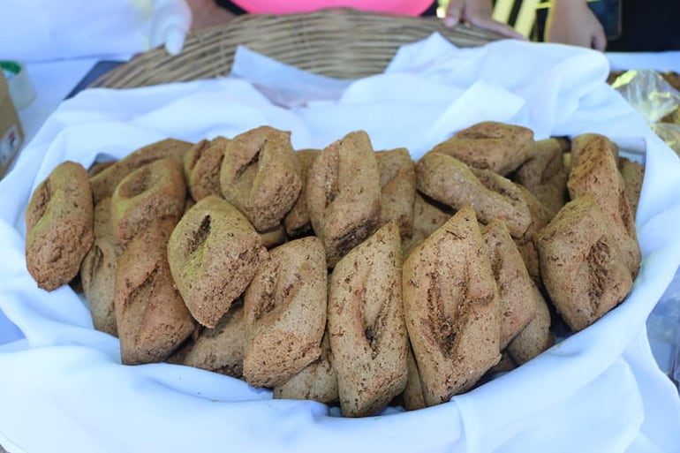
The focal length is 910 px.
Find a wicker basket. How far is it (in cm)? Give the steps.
Position in the image: (293, 44)
Edge pixels: (95, 83), (494, 33)
Size in pixels = √((494 − 95)² + (83 − 33)²) = 402 px
Real size ≈ 46.3 cm
Distance = focal length × real size / size in pixels = 910 × 46.3 / 402 = 104.8 cm
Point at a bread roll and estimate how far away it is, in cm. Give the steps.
Position in the image: (59, 226)
Edge pixels: (48, 290), (71, 162)
Size in pixels = √((71 − 48)² + (290 − 162)²) = 130 px
Real size ≈ 10.2 cm
Distance = focal length × real size / size in pixels = 910 × 10.2 / 130 = 71.4 cm
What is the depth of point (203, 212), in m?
0.68
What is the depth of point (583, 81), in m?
0.87
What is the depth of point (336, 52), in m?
1.07
